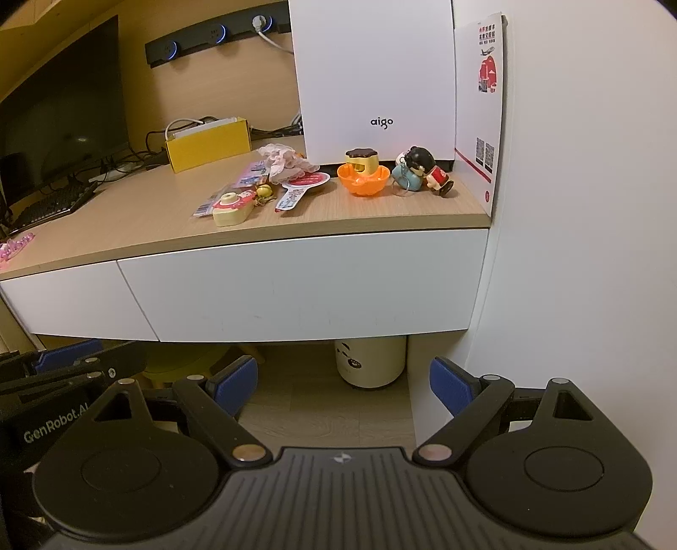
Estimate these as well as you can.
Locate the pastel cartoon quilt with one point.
I can't spot any pastel cartoon quilt.

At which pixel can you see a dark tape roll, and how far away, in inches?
The camera can't see the dark tape roll from here.

Does the surface at (354, 235) appear deeper in the image than the surface at (191, 83)? (yes/no)
No.

So which is further, the surface at (297, 351) or the surface at (292, 262)? Answer in a sentence.
Of the pair the surface at (297, 351) and the surface at (292, 262), the one farther out is the surface at (297, 351).

Say the depth of the orange bowl. Answer in a sentence.
The orange bowl sits 14.1 in from the camera.

At which pixel can you see the white wall, and how far away, in inches?
(593, 211), 5.9 in

